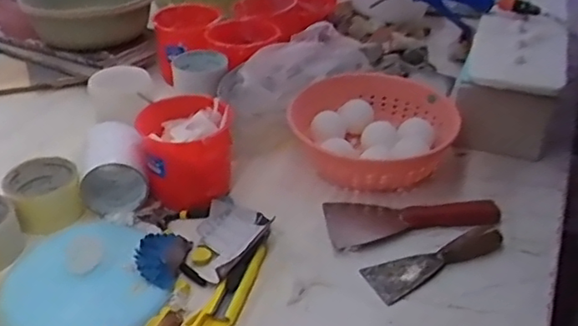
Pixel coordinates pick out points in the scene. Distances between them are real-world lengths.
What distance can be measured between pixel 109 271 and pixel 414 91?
1.655ft

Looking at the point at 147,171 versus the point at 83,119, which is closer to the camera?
the point at 147,171

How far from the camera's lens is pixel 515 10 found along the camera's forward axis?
939 mm

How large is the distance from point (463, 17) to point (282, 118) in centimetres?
43.7

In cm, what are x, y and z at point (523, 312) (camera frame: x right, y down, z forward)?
(24.9, 15.8, 64.6)

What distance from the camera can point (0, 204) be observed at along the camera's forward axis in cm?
73.2

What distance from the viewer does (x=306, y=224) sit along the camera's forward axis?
75.7 centimetres

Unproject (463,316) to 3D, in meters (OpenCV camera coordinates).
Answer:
(0.184, 0.161, 0.641)

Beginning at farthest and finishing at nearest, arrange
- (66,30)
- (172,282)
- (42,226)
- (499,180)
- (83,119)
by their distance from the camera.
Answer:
(66,30), (83,119), (499,180), (42,226), (172,282)

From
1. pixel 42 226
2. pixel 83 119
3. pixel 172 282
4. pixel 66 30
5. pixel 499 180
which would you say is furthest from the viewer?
pixel 66 30

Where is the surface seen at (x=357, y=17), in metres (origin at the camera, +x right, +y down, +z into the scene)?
(0.133, -0.284, 1.194)

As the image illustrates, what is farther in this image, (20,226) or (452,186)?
(452,186)

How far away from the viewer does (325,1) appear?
45.99 inches

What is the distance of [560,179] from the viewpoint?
816mm

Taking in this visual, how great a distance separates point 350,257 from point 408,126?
24.7 cm

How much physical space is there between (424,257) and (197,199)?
0.956 feet

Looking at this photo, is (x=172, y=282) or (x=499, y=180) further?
(x=499, y=180)

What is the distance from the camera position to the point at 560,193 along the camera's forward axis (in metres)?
0.80

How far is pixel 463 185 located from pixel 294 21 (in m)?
0.41

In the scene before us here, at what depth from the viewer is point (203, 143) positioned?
77.4 cm

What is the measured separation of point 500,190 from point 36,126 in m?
0.69

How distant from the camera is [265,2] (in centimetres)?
111.5

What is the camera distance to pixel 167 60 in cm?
103.6
